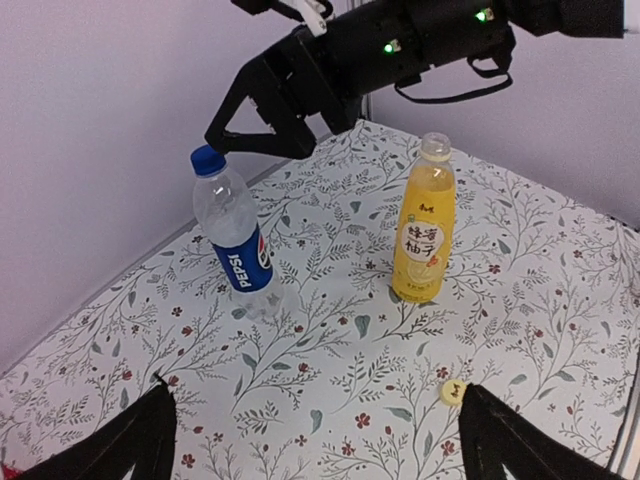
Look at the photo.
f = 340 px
[INFO] pixel <416, 281> distance from viewpoint: 386 mm
[INFO] pixel <263, 184> depth estimate: 647 mm
[INFO] deeper of pixel <436, 131> and pixel <252, 122>: Pixel <436, 131>
